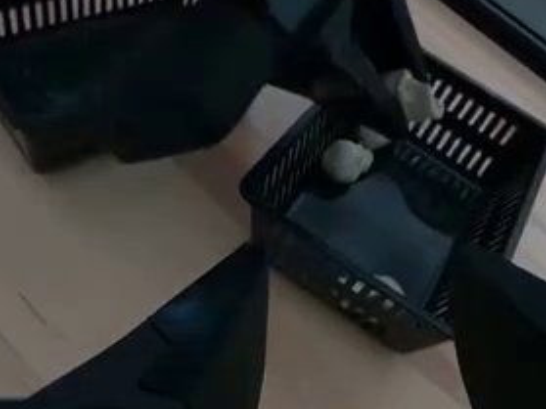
further back: pixel column 431, row 26 or pixel column 329, row 83 = pixel column 431, row 26
front-most of pixel column 63, row 188, pixel column 102, row 38 = pixel column 63, row 188
pixel column 384, row 333 z distance from camera (cm) = 28.4
pixel column 398, row 345 distance from lens (cm) = 28.5
camera-to-pixel column 143, row 90 distance (cm) = 17.7
